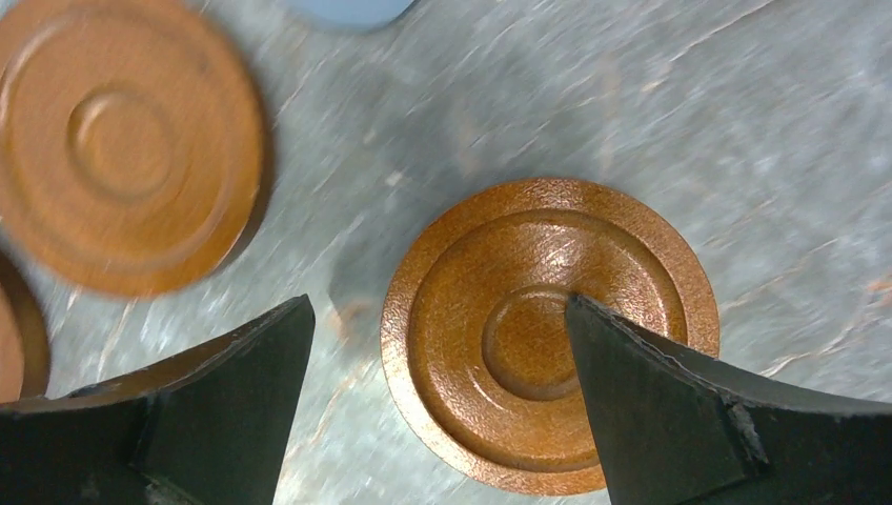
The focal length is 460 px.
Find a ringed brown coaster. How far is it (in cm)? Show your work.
Position in the image: (546, 239)
Opposite edges: (434, 451), (644, 206)
Size in the image = √((644 − 434)² + (451 − 206)²) = 323 px
Real size ≈ 10.6 cm
Depth = focal length × real size ÷ size in the image = 460 × 10.6 ÷ 323 = 15.1 cm
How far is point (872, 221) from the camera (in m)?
0.143
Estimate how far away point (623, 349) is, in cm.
10.4
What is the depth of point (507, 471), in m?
0.155
